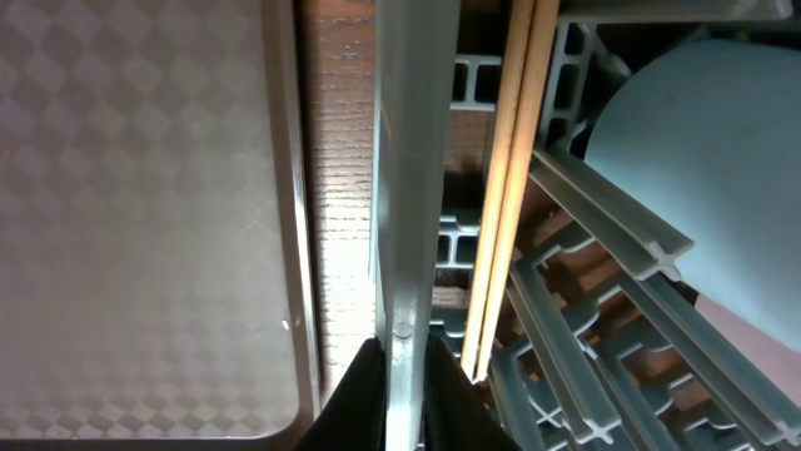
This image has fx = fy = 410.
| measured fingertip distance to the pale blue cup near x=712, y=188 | 86 mm |
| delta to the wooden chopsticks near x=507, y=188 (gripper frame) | right 41 mm; up 20 mm; forward 71 mm |
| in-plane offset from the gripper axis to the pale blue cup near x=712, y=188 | right 74 mm; up 39 mm |
